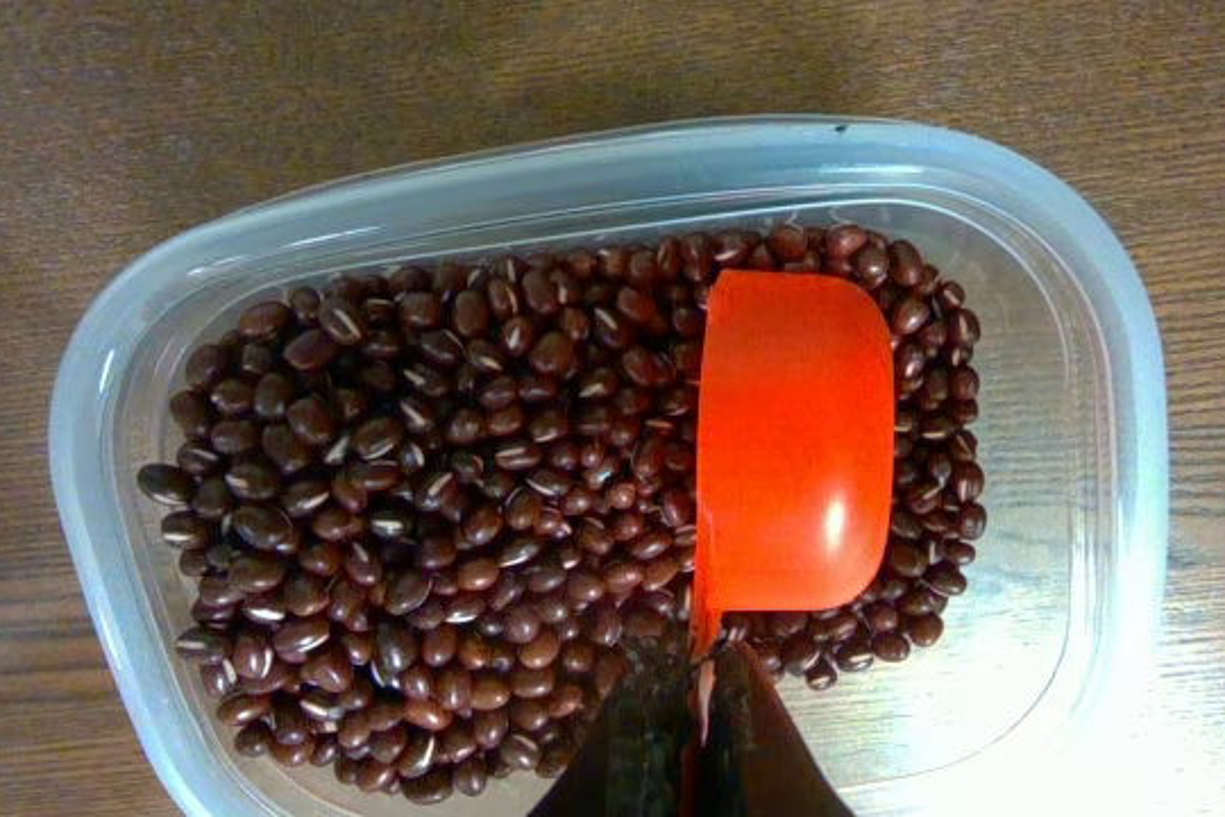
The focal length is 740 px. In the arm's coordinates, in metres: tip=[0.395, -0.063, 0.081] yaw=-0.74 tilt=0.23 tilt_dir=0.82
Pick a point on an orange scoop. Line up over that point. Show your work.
Orange scoop: at (795, 409)
Where the gripper would land: (705, 599)
Offset right in the image ~ 0.013 m
Offset up in the image ~ 0.030 m
Image right, in the arm's axes = (cos(yaw), sin(yaw)) = (cos(-0.74), sin(-0.74)) = (0.738, -0.674)
Image up, in the arm's axes = (-sin(yaw), cos(yaw)) = (0.674, 0.738)
Move = offset right * image right + offset up * image up = 0.013 * (0.738, -0.674) + 0.030 * (0.674, 0.738) = (0.030, 0.013) m
Goal = tip + move = (0.395, -0.063) + (0.030, 0.013) = (0.425, -0.050) m
Distance to move = sqrt(0.030**2 + 0.013**2) = 0.033 m
Lined up already (within 0.02 m)? 0.033 >= 0.02, so no
